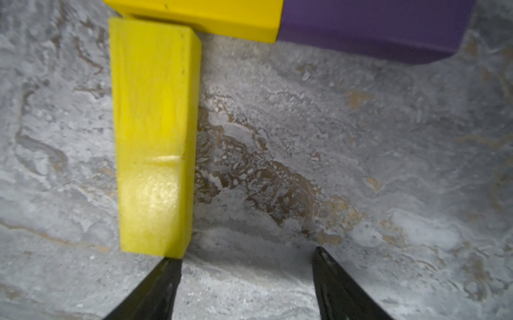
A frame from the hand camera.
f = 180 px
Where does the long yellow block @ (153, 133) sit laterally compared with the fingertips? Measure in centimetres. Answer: 3.8 centimetres to the left.
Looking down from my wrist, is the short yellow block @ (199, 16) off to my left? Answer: Yes.
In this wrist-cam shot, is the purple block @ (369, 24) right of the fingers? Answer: Yes.
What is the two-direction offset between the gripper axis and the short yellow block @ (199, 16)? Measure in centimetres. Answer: 1.7 centimetres to the left / 10.0 centimetres up.
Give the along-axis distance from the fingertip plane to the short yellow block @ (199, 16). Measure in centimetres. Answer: About 1.2 centimetres.
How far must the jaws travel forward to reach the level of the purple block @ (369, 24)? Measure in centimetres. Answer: About 0.9 centimetres.
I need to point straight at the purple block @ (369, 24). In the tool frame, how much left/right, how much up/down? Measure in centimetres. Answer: 4.0 centimetres to the right / 9.8 centimetres up.
